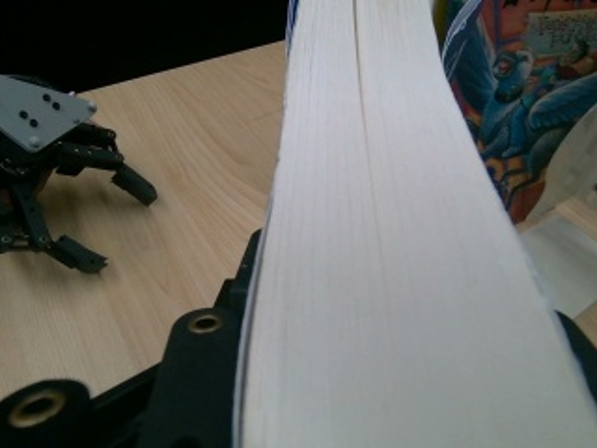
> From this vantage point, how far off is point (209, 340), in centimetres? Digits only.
6.8
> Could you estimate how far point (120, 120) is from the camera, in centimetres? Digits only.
47.1
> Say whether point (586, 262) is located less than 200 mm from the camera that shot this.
no
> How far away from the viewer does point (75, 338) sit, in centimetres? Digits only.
30.1
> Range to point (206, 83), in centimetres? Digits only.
52.7
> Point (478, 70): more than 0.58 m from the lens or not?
no
